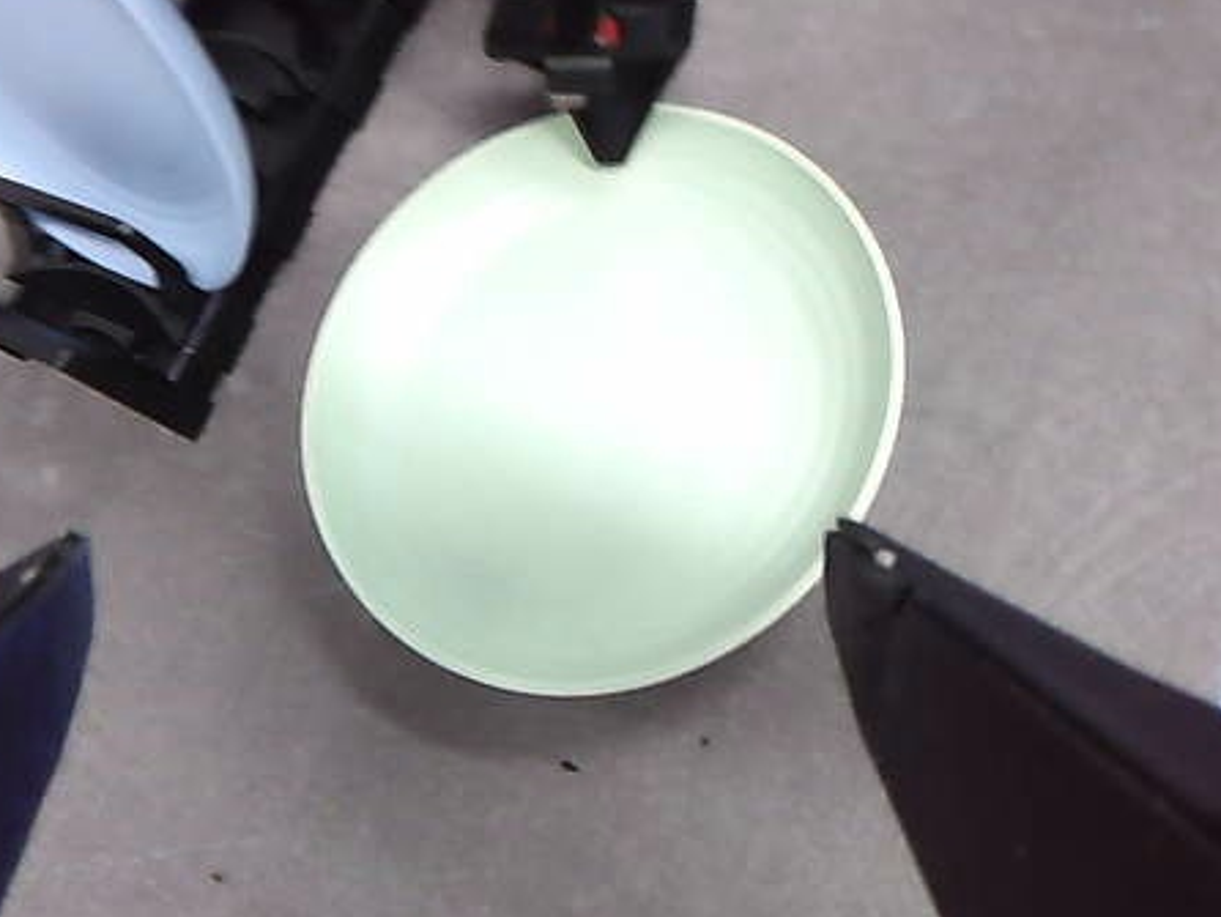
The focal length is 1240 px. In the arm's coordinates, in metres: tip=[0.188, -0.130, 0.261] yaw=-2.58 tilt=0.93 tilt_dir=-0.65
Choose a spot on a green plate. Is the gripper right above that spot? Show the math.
Green plate: pixel (609, 411)
Where the gripper would land: (878, 817)
Error right in the image ≈ -0.064 m
Error up in the image ≈ 0.129 m
Image right, in the arm's axes = (cos(yaw), sin(yaw)) = (cos(-2.58), sin(-2.58)) = (-0.846, -0.533)
Image up, in the arm's axes = (-sin(yaw), cos(yaw)) = (0.533, -0.846)
Move = error right · image right + error up · image up = -0.064 · (-0.846, -0.533) + 0.129 · (0.533, -0.846) = (0.123, -0.075) m
Target = tip + move = (0.188, -0.130) + (0.123, -0.075) = (0.311, -0.205) m
Distance to move = √(0.123² + (-0.075)²) = 0.144 m
Lined up (within 0.02 m)? 0.144 ≥ 0.02, so no
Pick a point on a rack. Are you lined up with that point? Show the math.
Rack: pixel (113, 305)
Where the gripper would land: (878, 817)
Error right in the image ≈ -0.259 m
Error up in the image ≈ 0.202 m
Image right, in the arm's axes = (cos(yaw), sin(yaw)) = (cos(-2.58), sin(-2.58)) = (-0.846, -0.533)
Image up, in the arm's axes = (-sin(yaw), cos(yaw)) = (0.533, -0.846)
Move = error right · image right + error up · image up = -0.259 · (-0.846, -0.533) + 0.202 · (0.533, -0.846) = (0.327, -0.033) m
Target = tip + move = (0.188, -0.130) + (0.327, -0.033) = (0.515, -0.163) m
Distance to move = √(0.327² + (-0.033)²) = 0.329 m
Lined up (within 0.02 m)? 0.329 ≥ 0.02, so no
